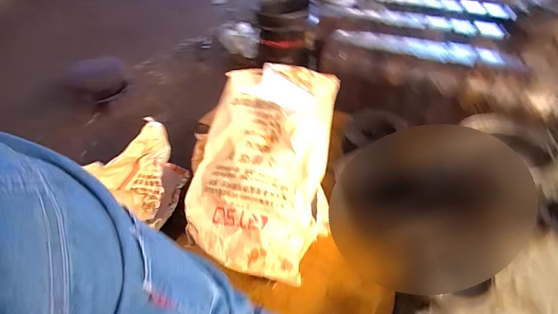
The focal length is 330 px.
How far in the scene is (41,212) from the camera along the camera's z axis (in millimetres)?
177

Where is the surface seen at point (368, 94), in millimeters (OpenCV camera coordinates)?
(352, -246, 1286)

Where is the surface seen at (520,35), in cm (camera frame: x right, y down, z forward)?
(96.9, -48.7, 131.3)

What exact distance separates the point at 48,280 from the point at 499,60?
141.9 centimetres

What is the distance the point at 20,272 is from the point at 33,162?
62 millimetres

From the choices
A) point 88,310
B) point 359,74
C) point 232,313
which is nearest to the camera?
point 88,310

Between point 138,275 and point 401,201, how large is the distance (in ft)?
2.919

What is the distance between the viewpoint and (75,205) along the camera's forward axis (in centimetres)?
19.6

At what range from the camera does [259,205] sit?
0.810 m

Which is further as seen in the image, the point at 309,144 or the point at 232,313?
the point at 309,144

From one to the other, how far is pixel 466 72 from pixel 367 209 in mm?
607

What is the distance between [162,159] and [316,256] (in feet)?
1.843

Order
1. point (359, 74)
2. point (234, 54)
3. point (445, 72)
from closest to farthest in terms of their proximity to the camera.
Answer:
point (445, 72)
point (359, 74)
point (234, 54)

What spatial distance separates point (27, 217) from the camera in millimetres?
169

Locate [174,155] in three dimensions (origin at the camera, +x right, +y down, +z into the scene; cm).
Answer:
(-42.2, -0.7, 132.2)

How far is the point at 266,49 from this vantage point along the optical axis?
61.33 inches

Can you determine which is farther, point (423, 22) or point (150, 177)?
point (423, 22)

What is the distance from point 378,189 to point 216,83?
32.82 inches

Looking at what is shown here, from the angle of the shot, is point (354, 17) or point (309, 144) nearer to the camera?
point (309, 144)

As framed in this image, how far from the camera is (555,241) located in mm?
842

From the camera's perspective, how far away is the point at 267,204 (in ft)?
2.645

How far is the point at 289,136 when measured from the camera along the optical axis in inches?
32.65

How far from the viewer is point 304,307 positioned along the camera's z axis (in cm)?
85.2
